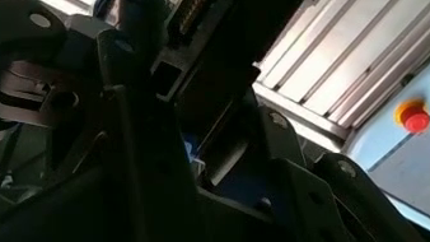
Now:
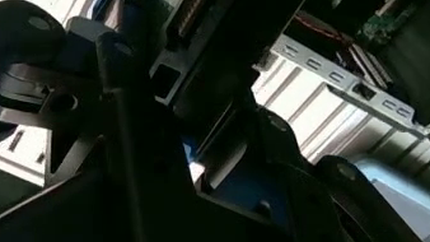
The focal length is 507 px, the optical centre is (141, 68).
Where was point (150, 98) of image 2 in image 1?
on the gripper
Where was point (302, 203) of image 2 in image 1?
on the gripper
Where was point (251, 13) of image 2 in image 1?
moved
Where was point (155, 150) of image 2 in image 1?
on the gripper
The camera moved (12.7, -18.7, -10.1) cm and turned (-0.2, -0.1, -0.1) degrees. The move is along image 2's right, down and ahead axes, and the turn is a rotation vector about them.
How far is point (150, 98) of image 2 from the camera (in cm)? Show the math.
Match in image 1: it moves with the camera, so can't triangulate
Depth by eye ≈ 10.0 cm
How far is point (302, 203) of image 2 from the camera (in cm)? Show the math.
Match in image 1: it moves with the camera, so can't triangulate
Depth by eye ≈ 9.2 cm
